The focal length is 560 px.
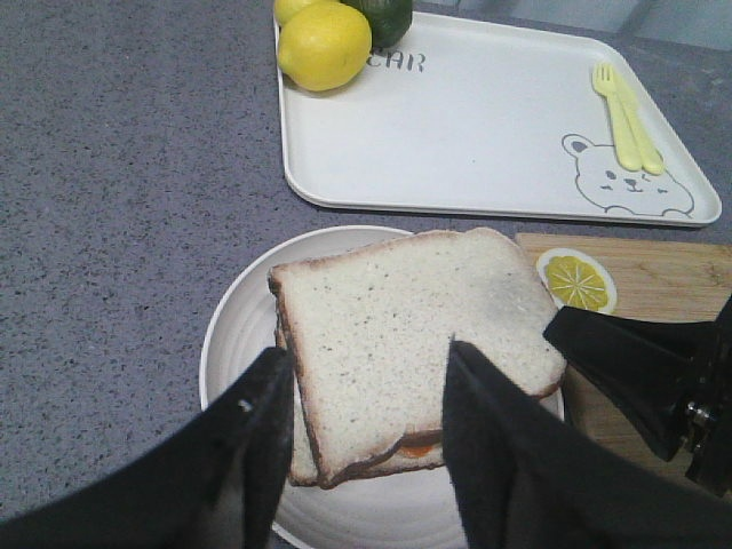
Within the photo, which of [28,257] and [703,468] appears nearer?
[703,468]

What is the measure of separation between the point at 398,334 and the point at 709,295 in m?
0.261

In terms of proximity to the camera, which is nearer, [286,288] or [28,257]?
[286,288]

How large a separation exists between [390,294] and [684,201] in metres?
0.334

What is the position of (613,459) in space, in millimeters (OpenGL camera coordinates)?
(32, -27, -74)

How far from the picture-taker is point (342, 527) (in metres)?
0.275

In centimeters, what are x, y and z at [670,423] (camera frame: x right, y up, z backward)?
(12.5, -7.2, -23.4)

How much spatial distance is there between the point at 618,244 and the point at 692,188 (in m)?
0.143

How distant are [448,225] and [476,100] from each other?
0.529ft

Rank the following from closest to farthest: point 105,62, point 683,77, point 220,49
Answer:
point 105,62 → point 220,49 → point 683,77

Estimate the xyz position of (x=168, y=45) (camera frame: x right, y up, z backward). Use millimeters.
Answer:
(-164, 168, -467)

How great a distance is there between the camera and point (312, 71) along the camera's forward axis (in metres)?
0.435

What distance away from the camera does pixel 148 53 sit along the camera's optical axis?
455mm

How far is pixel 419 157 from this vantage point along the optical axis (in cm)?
44.9

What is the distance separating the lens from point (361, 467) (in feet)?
0.867

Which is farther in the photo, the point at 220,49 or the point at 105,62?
the point at 220,49

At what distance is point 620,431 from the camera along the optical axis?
0.324m

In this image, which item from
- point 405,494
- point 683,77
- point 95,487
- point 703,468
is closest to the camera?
point 95,487

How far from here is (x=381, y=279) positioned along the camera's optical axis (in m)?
0.302

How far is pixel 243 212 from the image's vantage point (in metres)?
0.379

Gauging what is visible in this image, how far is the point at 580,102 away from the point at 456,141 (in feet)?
0.539

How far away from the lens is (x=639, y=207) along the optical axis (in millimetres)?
473

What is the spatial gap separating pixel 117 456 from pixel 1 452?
5.1cm
